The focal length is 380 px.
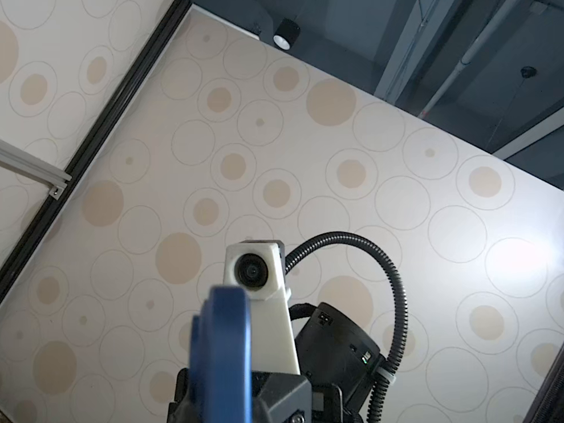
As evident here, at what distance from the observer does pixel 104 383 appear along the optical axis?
30.18 inches

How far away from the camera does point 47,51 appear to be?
0.621 metres

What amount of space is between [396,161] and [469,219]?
0.554 ft

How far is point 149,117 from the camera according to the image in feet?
2.813

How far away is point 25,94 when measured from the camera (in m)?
0.620

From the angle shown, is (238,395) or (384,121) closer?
(238,395)

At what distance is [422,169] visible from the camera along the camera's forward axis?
828 mm

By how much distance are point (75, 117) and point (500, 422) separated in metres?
0.978

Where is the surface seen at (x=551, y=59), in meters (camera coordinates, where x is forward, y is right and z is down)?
(3.049, 1.865, -1.017)

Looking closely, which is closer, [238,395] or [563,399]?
[238,395]

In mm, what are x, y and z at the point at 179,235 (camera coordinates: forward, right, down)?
(813, -226, 48)

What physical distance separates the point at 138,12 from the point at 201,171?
1.148ft

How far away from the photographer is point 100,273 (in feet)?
2.630

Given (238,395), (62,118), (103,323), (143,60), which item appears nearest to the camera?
(238,395)

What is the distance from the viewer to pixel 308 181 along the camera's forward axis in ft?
2.710

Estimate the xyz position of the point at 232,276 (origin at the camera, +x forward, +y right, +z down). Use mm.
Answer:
(243, -33, 38)

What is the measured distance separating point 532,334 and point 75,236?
3.042 feet

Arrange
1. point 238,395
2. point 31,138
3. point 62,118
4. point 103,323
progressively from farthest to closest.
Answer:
point 103,323 > point 62,118 > point 31,138 > point 238,395

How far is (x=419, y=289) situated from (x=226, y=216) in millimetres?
400

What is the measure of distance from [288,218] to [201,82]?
358mm

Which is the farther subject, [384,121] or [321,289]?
[384,121]

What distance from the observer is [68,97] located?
71.8cm

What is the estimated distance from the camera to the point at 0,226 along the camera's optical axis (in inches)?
28.27
